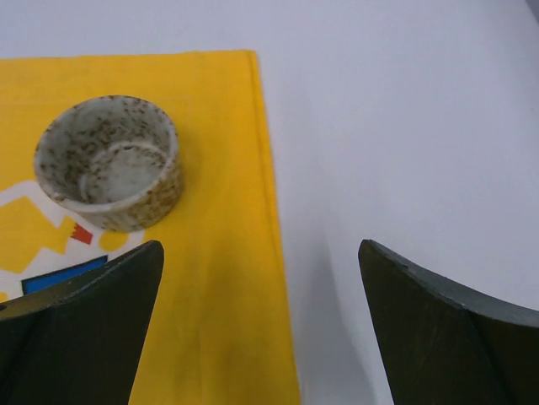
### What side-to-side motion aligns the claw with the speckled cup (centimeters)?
left: 9.7cm

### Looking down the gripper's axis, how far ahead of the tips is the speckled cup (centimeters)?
about 7.2cm

